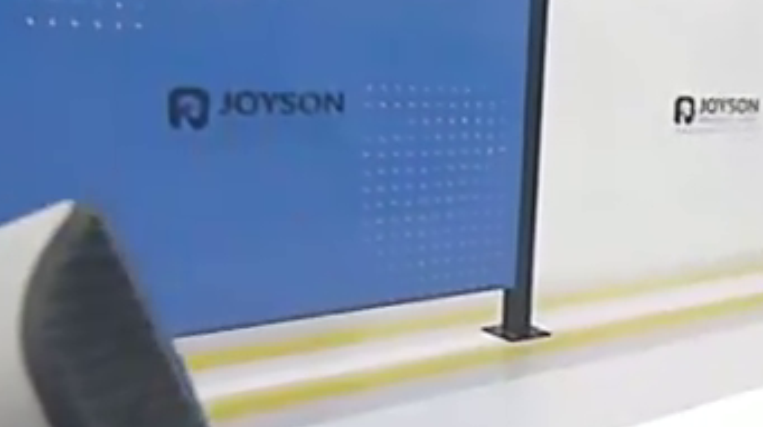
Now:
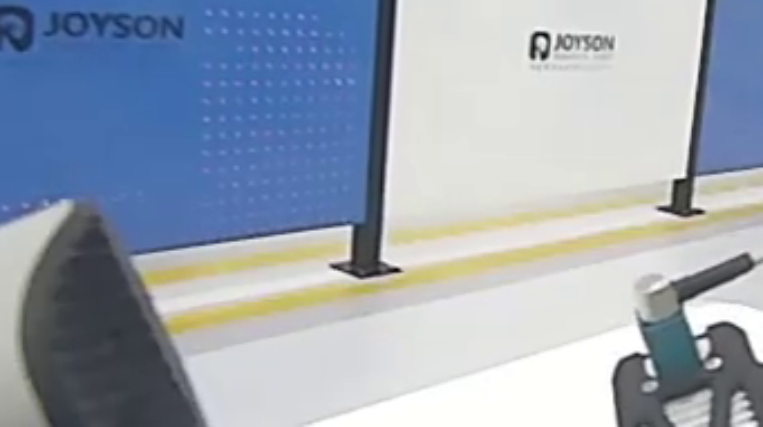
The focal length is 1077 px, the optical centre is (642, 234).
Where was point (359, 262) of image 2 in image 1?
[510, 325]
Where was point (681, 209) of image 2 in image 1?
out of view
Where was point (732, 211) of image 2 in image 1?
out of view
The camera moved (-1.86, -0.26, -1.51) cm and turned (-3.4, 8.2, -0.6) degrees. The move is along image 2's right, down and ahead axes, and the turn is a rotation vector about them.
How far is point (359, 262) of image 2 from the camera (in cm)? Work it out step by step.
In image 1: (510, 325)
Lens distortion: small
Without the rotation = (510, 325) rotated by (3.4, -8.2, 0.6) degrees = (350, 260)
Shift in x = 350 − 359 = -9 px, too small to triangulate
Depth by eye ≈ 278.4 cm
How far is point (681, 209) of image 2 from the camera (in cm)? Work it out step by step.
In image 1: out of view, so can't triangulate
Depth by eye ≈ 377.8 cm
